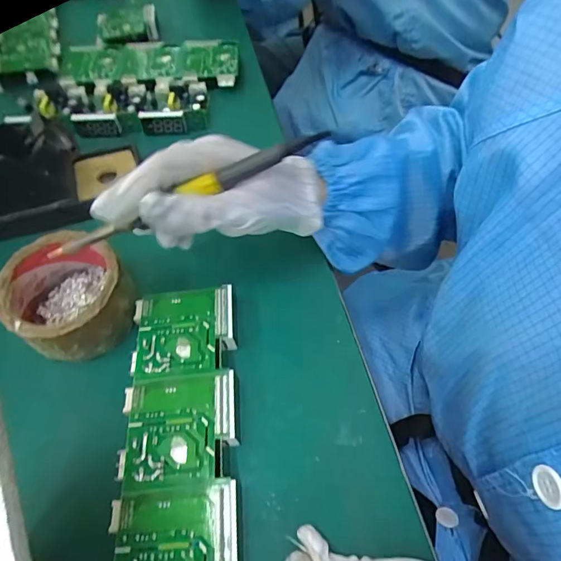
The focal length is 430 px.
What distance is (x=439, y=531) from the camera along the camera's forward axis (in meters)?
0.414

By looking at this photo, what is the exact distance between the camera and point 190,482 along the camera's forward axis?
0.866 feet

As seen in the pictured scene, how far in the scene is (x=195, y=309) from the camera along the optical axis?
0.325 m

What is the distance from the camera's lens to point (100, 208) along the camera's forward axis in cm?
26.7

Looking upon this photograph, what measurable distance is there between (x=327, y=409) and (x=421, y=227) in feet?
0.573

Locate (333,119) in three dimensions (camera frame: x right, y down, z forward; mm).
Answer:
(84, -256, 689)

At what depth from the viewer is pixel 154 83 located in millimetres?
464

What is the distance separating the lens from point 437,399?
333 mm

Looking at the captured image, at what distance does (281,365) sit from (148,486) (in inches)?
4.77

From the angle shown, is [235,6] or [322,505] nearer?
[322,505]

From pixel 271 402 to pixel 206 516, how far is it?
86 mm

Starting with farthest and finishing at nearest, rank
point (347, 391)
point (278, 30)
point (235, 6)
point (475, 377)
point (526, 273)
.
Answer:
1. point (278, 30)
2. point (235, 6)
3. point (347, 391)
4. point (475, 377)
5. point (526, 273)

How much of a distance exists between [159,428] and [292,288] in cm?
14.7

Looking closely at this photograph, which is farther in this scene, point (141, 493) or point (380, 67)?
point (380, 67)

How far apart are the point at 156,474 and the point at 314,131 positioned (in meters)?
0.584

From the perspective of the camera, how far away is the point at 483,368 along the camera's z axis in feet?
0.864

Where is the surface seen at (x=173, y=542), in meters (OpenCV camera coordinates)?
(-0.061, 0.149, 0.246)

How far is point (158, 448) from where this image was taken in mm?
275

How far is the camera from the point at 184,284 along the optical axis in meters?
0.365

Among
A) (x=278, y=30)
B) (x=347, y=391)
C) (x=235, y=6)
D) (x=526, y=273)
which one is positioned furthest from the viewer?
(x=278, y=30)

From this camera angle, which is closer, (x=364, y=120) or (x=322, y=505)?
(x=322, y=505)

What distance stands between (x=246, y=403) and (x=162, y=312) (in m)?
0.092

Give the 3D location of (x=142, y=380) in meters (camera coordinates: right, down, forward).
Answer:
(-0.095, 0.069, 0.299)
